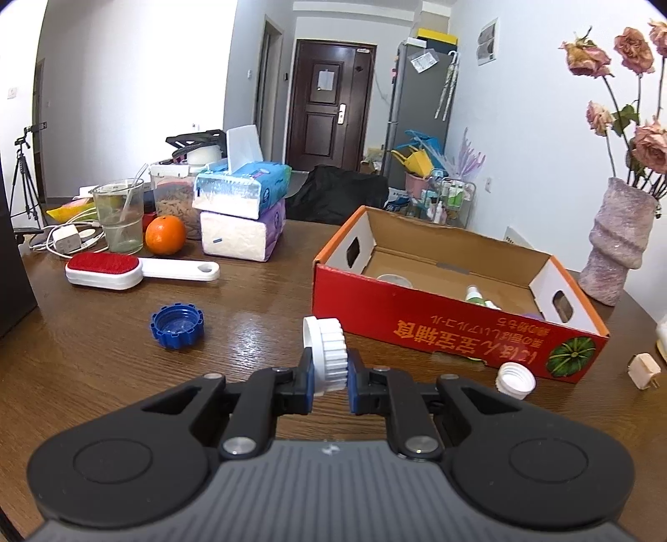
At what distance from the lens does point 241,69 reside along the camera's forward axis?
238.6cm

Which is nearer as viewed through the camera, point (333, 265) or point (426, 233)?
point (333, 265)

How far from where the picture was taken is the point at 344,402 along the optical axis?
243 mm

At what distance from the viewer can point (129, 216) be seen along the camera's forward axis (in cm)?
39.1

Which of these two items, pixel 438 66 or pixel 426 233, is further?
pixel 438 66

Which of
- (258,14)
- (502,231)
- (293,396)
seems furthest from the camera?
(258,14)

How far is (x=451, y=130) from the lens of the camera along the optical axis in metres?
2.51

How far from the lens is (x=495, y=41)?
140.9 centimetres

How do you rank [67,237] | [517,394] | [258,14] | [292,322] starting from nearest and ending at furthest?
[517,394], [292,322], [67,237], [258,14]

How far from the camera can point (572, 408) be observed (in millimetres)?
235

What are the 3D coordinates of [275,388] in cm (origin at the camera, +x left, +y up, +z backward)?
(1.8, -3.4, -9.2)

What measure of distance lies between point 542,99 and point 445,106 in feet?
5.51

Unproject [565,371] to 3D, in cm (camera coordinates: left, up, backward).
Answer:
(-25.8, -10.3, -26.1)

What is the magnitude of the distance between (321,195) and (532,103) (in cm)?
129.0

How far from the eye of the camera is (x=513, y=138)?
4.464 ft

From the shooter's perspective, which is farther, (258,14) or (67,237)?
(258,14)

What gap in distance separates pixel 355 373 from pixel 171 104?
304.1 cm

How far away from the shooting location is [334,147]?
444.7 centimetres

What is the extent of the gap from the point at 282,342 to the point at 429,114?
2970 millimetres

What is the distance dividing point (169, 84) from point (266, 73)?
5.286 feet

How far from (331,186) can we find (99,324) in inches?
62.51

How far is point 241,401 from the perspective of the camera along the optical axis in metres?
0.08

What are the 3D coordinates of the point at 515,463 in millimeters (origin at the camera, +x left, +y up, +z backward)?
(-38, -38, -47)
